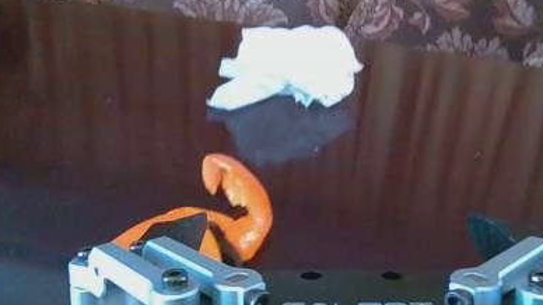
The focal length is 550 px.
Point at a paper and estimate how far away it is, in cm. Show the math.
Location: (287, 67)
Edge pixels: (219, 69), (362, 65)
Span in the image = √((362 − 219)² + (69 − 65)²) = 143 px
Physical span ≈ 11.1 cm
Depth = focal length × physical span ÷ span in the image = 550 × 11.1 ÷ 143 = 42.7 cm
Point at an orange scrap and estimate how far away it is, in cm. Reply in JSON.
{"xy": [254, 209], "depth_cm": 28.0}
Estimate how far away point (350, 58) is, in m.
0.428
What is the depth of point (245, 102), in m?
0.409
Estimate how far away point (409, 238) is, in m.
0.291
